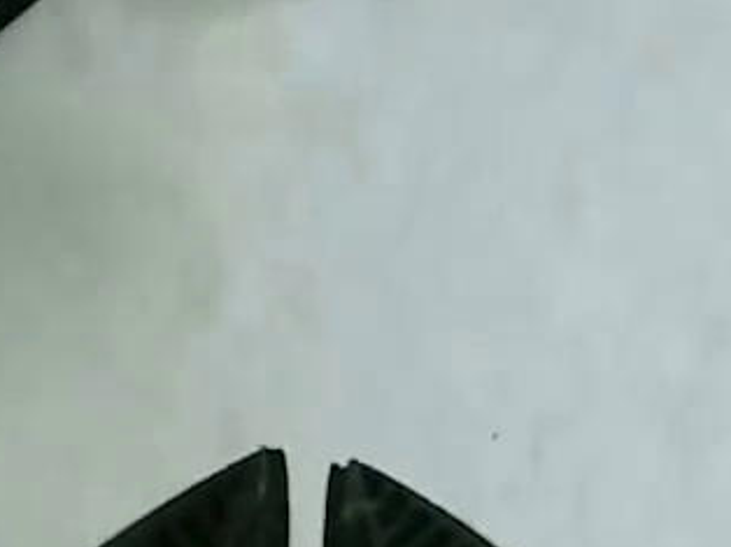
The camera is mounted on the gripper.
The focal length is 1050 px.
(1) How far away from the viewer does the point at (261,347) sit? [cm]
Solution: roughly 20.5 cm
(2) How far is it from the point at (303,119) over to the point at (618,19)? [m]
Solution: roughly 0.064 m
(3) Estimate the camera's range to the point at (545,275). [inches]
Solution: roughly 8.2 in
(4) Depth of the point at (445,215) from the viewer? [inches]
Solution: roughly 8.2 in
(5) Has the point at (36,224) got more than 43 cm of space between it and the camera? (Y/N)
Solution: N
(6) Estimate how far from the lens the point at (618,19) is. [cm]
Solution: roughly 21.2 cm
